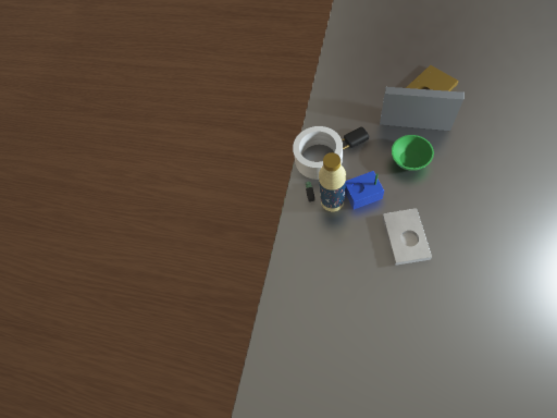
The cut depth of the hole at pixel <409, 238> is 11 mm.
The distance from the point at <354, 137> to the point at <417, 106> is 139 mm.
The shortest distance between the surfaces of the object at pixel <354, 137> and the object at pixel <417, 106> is 42 mm.
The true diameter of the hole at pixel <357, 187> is 25 mm.
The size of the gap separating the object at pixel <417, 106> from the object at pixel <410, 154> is 41 mm.
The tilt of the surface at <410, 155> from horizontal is 3 deg.
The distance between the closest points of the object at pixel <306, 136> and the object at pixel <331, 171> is 31 mm.
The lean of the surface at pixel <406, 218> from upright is 90 deg.
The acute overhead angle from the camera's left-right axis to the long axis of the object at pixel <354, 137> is 27 deg.
